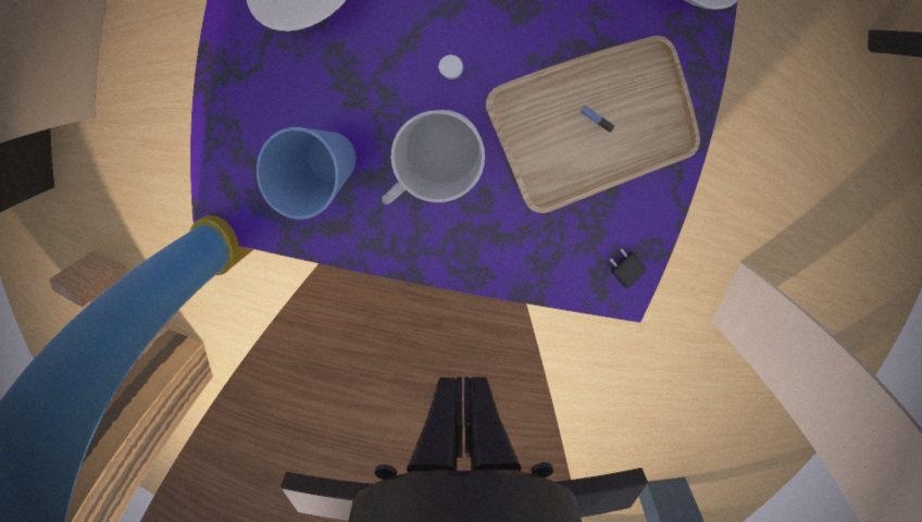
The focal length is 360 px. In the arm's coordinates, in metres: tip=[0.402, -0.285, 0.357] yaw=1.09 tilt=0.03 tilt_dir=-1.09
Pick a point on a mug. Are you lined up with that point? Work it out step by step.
Mug: pixel (436, 157)
Spot straight below the gripper: (465, 187)
Gap right in the image ~ -0.033 m
Gap up in the image ~ 0.037 m
Image right, in the arm's axes = (cos(yaw), sin(yaw)) = (cos(1.09), sin(1.09)) = (0.462, 0.887)
Image up, in the arm's axes = (-sin(yaw), cos(yaw)) = (-0.887, 0.462)
Move = gap right * image right + gap up * image up = -0.033 * (0.462, 0.887) + 0.037 * (-0.887, 0.462) = (-0.048, -0.012) m
Goal = tip + move = (0.402, -0.285) + (-0.048, -0.012) = (0.354, -0.297) m
Distance to move = sqrt((-0.048)**2 + (-0.012)**2) = 0.049 m
Lined up (within 0.02 m)? 0.049 >= 0.02, so no
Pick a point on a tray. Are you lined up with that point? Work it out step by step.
Tray: pixel (577, 146)
Spot straight below the gripper: (465, 187)
Gap right in the image ~ 0.131 m
Gap up in the image ~ 0.053 m
Image right, in the arm's axes = (cos(yaw), sin(yaw)) = (cos(1.09), sin(1.09)) = (0.462, 0.887)
Image up, in the arm's axes = (-sin(yaw), cos(yaw)) = (-0.887, 0.462)
Move = gap right * image right + gap up * image up = 0.131 * (0.462, 0.887) + 0.053 * (-0.887, 0.462) = (0.014, 0.141) m
Goal = tip + move = (0.402, -0.285) + (0.014, 0.141) = (0.416, -0.144) m
Distance to move = sqrt(0.014**2 + 0.141**2) = 0.142 m
Lined up (within 0.02 m)? 0.142 >= 0.02, so no
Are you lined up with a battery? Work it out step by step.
Battery: pixel (597, 119)
Spot straight below the gripper: (465, 187)
Gap right in the image ~ 0.151 m
Gap up in the image ~ 0.088 m
Image right, in the arm's axes = (cos(yaw), sin(yaw)) = (cos(1.09), sin(1.09)) = (0.462, 0.887)
Image up, in the arm's axes = (-sin(yaw), cos(yaw)) = (-0.887, 0.462)
Move = gap right * image right + gap up * image up = 0.151 * (0.462, 0.887) + 0.088 * (-0.887, 0.462) = (-0.008, 0.175) m
Goal = tip + move = (0.402, -0.285) + (-0.008, 0.175) = (0.394, -0.110) m
Distance to move = sqrt((-0.008)**2 + 0.175**2) = 0.175 m
Lined up (within 0.02 m)? 0.175 >= 0.02, so no
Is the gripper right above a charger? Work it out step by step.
Charger: pixel (627, 269)
Spot straight below the gripper: (465, 187)
Gap right in the image ~ 0.216 m
Gap up in the image ~ -0.101 m
Image right, in the arm's axes = (cos(yaw), sin(yaw)) = (cos(1.09), sin(1.09)) = (0.462, 0.887)
Image up, in the arm's axes = (-sin(yaw), cos(yaw)) = (-0.887, 0.462)
Move = gap right * image right + gap up * image up = 0.216 * (0.462, 0.887) + (-0.101) * (-0.887, 0.462) = (0.189, 0.145) m
Goal = tip + move = (0.402, -0.285) + (0.189, 0.145) = (0.591, -0.140) m
Distance to move = sqrt(0.189**2 + 0.145**2) = 0.238 m
Lined up (within 0.02 m)? 0.238 >= 0.02, so no
